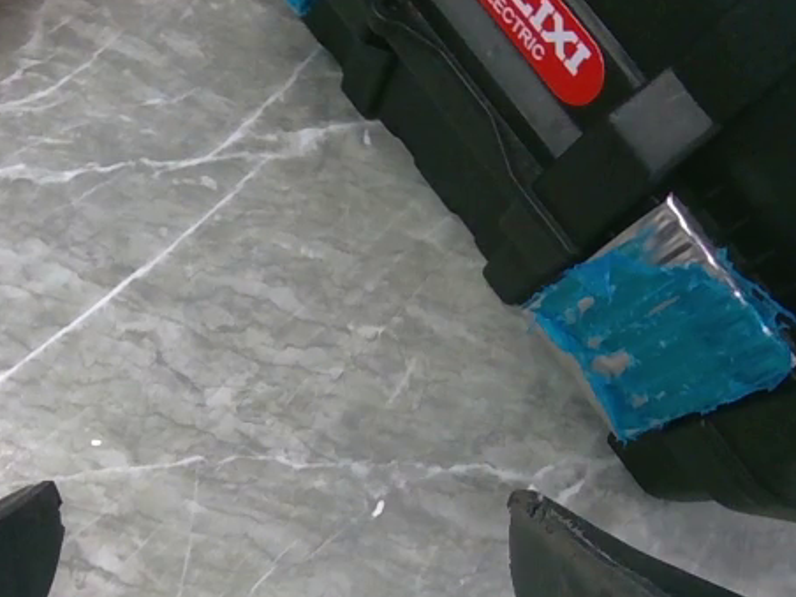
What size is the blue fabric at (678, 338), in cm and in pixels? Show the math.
Real span: about 6.4 cm
Endpoints: (616, 250), (724, 404)
Span in pixels = sqrt((724 - 616)^2 + (404 - 250)^2) = 188 px
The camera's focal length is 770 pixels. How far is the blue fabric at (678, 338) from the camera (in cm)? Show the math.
Depth = focal length * real span / span in pixels = 770 * 6.4 / 188 = 26.2 cm
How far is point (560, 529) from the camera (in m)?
0.117
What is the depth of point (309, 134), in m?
0.384
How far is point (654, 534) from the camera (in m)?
0.367
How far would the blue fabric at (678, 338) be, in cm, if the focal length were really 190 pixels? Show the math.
Depth = focal length * real span / span in pixels = 190 * 6.4 / 188 = 6.5 cm
